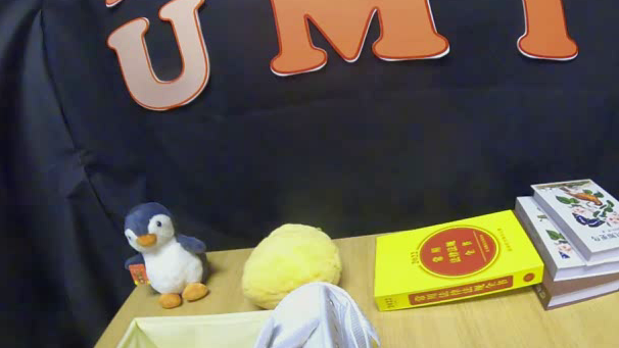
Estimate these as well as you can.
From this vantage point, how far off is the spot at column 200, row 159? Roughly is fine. approximately 81 cm
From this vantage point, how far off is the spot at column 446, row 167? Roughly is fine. approximately 68 cm
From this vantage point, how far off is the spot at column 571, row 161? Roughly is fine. approximately 60 cm
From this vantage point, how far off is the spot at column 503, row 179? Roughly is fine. approximately 66 cm
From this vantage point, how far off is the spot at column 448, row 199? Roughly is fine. approximately 70 cm
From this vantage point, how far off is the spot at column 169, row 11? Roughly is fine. approximately 65 cm
